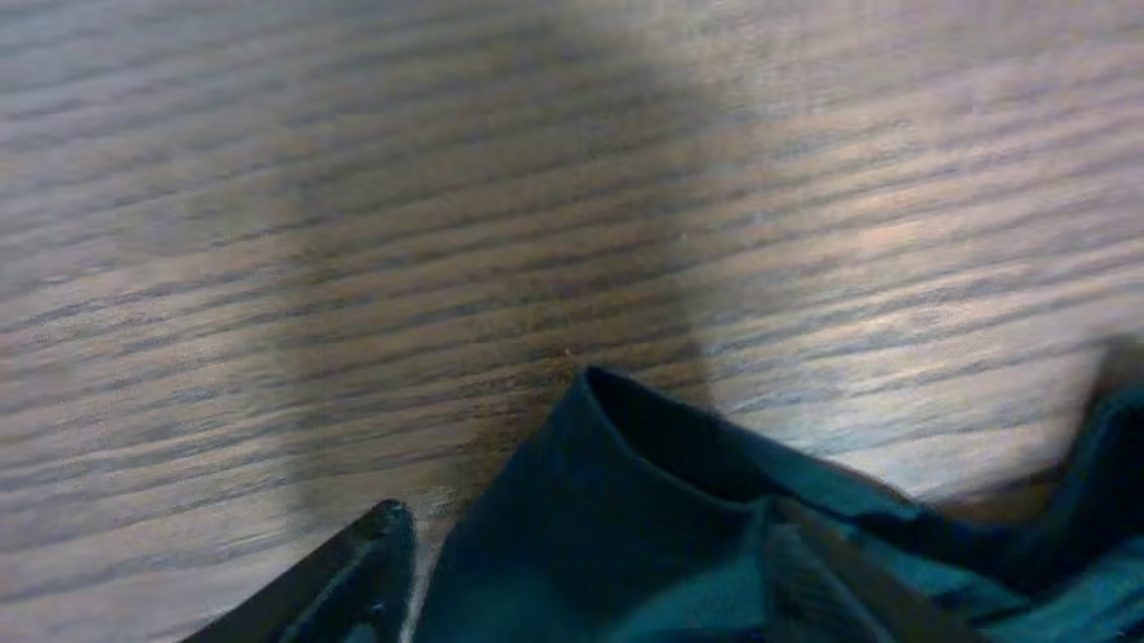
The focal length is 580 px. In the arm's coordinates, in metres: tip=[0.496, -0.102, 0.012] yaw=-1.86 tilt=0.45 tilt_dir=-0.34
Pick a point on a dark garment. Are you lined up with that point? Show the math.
Dark garment: at (610, 545)
Going straight down, the gripper lands at: (569, 499)
Gap right in the image ≈ 0.008 m
Gap up in the image ≈ -0.009 m
Image right, in the arm's axes = (cos(yaw), sin(yaw)) = (cos(-1.86), sin(-1.86)) = (-0.285, -0.958)
Image up, in the arm's axes = (-sin(yaw), cos(yaw)) = (0.958, -0.285)
Move = gap right * image right + gap up * image up = 0.008 * (-0.285, -0.958) + (-0.009) * (0.958, -0.285) = (-0.011, -0.005) m
Target = tip + move = (0.496, -0.102) + (-0.011, -0.005) = (0.485, -0.107) m
Distance to move = sqrt((-0.011)^2 + (-0.005)^2) = 0.012 m
Lined up (within 0.02 m)? 0.012 < 0.02, so yes
